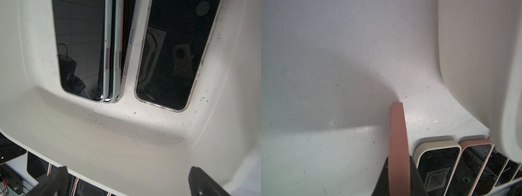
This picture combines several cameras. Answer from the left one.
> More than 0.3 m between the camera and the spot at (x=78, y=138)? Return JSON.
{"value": false}
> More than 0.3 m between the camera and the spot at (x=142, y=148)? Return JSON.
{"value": false}
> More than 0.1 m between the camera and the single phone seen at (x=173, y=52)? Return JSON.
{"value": true}
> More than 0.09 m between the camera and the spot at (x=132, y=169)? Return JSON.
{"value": true}
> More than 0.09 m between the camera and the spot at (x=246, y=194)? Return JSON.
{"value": true}
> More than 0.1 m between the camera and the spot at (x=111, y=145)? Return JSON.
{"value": true}
